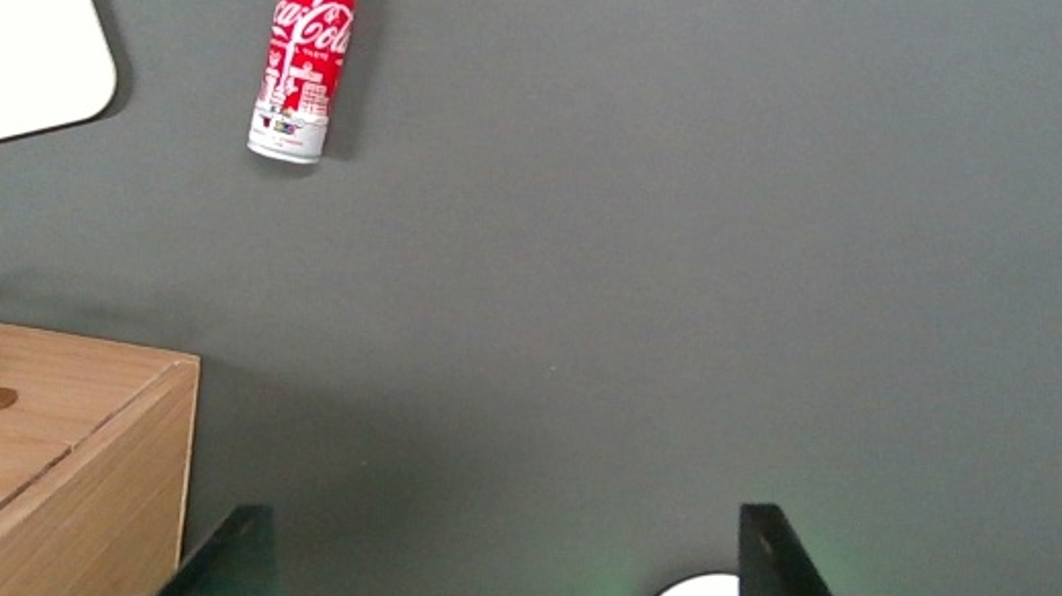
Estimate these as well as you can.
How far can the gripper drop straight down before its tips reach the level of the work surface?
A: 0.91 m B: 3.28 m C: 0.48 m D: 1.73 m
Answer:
C: 0.48 m
